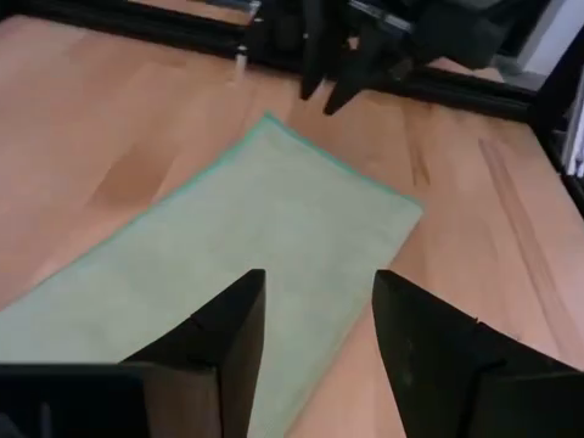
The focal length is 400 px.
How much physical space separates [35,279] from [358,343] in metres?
0.221

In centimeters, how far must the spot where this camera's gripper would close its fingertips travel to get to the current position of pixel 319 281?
19.1

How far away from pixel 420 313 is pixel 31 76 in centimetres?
49.6

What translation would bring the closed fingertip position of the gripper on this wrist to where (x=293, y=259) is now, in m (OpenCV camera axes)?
(-0.007, 0.012, 0.199)

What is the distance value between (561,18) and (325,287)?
2.825 meters

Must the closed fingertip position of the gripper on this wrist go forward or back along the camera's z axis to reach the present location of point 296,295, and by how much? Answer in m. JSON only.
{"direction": "forward", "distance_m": 0.176}

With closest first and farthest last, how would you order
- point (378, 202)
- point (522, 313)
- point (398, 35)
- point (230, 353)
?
point (230, 353) < point (398, 35) < point (522, 313) < point (378, 202)

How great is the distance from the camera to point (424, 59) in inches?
11.96

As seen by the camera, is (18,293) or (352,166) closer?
(18,293)

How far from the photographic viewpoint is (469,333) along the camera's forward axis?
69mm

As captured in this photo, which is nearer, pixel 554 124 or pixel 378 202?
pixel 378 202

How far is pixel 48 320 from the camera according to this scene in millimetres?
240

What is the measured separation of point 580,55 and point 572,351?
0.375m

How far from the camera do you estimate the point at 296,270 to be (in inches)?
11.89

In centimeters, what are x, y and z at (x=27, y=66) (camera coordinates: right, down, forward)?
(-29.7, -17.1, 43.5)

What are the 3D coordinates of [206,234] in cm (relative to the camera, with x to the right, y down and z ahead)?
(-6.8, 1.2, 31.1)

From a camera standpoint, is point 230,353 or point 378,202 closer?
point 230,353

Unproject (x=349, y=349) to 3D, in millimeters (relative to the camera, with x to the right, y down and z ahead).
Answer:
(38, 87, 263)

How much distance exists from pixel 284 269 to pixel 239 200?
0.081 m

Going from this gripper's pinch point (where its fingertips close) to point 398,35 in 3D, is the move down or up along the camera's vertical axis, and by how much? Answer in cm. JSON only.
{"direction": "up", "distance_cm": 14.7}

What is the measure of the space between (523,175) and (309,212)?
0.908 ft

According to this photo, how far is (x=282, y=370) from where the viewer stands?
0.245 m

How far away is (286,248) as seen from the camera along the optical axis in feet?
1.034

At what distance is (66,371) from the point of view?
1.37 inches

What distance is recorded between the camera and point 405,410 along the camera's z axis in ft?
0.276

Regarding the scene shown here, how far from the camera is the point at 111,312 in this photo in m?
0.252

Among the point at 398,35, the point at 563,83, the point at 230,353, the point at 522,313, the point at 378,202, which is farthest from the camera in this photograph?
the point at 563,83
